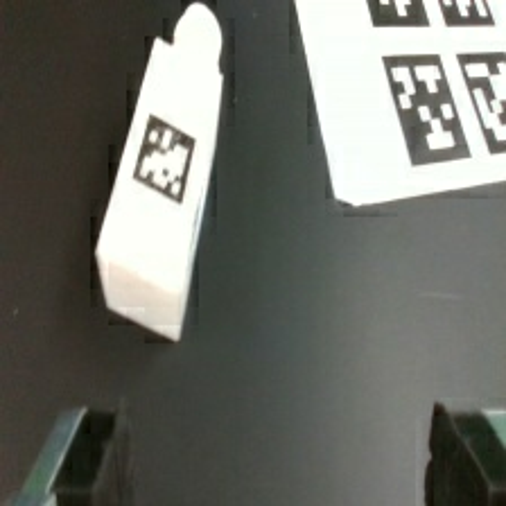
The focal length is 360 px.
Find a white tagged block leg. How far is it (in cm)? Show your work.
Position in the image: (147, 240)
Opposite edges: (123, 161), (208, 176)
Span in pixels = sqrt((208 - 123)**2 + (176 - 161)**2) = 86 px
True span ~ 3.3 cm
Depth = focal length * true span / span in pixels = 360 * 3.3 / 86 = 13.8 cm
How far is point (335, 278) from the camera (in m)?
0.184
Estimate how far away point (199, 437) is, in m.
0.150
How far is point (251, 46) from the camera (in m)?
0.214
